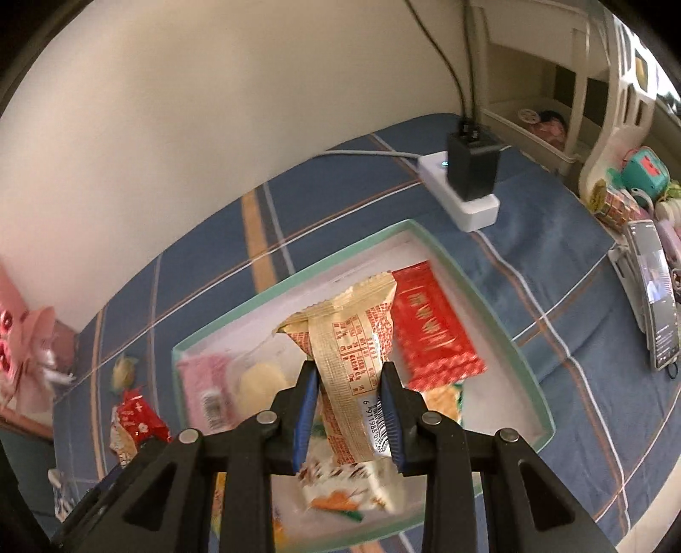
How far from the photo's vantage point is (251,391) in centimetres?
17.9

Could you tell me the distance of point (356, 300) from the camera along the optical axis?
12.5 cm

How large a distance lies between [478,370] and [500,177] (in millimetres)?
258

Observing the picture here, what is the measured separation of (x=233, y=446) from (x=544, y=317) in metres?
0.247

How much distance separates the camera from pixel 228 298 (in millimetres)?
290

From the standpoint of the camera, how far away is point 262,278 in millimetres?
289

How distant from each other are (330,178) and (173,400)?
36.0cm

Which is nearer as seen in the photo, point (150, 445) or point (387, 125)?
point (150, 445)

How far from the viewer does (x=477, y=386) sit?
18.0 centimetres

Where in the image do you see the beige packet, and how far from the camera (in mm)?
[353, 340], 114 mm

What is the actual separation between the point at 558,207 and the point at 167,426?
0.547m

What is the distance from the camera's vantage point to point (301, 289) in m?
0.255

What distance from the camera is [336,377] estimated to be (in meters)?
0.112

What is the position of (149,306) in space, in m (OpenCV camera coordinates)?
(-0.314, 0.012, 0.334)

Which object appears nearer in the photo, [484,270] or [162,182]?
[484,270]

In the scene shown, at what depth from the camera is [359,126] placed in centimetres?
36.8

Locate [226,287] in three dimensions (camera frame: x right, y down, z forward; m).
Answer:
(-0.146, -0.014, 0.298)

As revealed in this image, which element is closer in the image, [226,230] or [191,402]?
[191,402]

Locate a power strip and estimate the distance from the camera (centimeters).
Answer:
(463, 200), 23.3 centimeters
